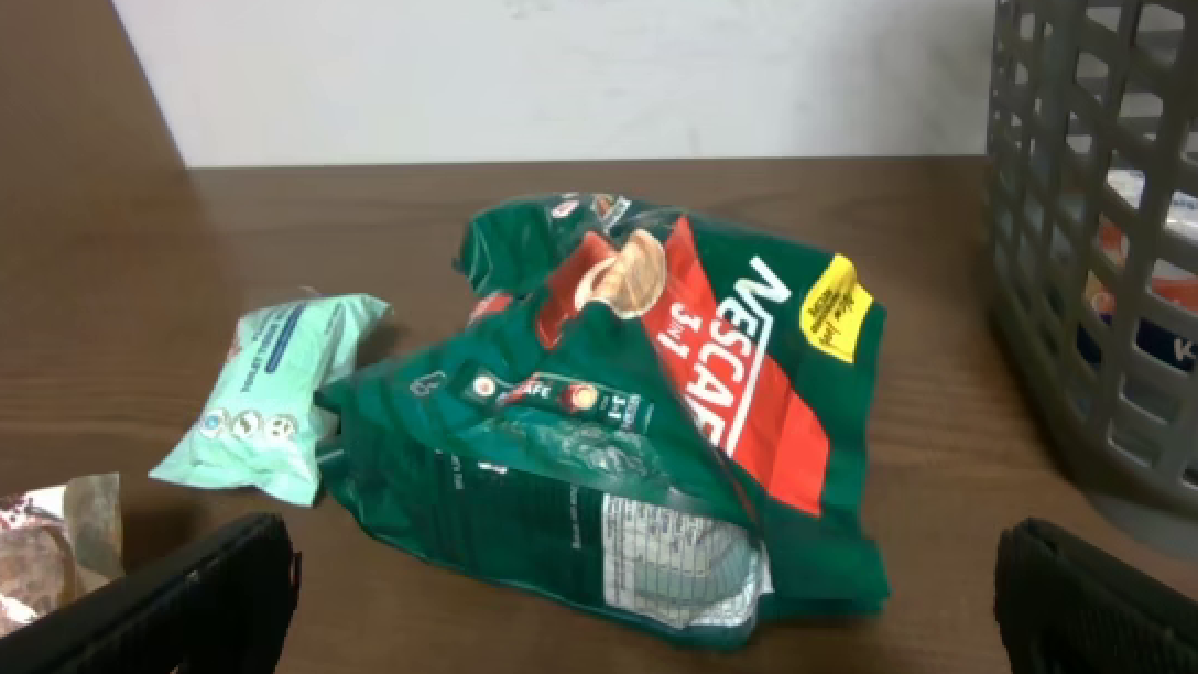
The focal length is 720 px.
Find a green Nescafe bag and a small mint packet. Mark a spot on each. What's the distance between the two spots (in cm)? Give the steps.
Green Nescafe bag: at (604, 454), depth ≈ 23.3 cm
Small mint packet: at (256, 432), depth ≈ 32.7 cm
Offset across the image ≈ 16.6 cm
Depth offset = 32.7 − 23.3 = 9.4 cm
Straight-line distance = √(offset across the image² + depth offset²) = √(16.6² + 9.4²) = 19.1 cm
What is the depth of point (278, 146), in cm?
66.2
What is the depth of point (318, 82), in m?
0.62
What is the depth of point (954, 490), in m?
0.31
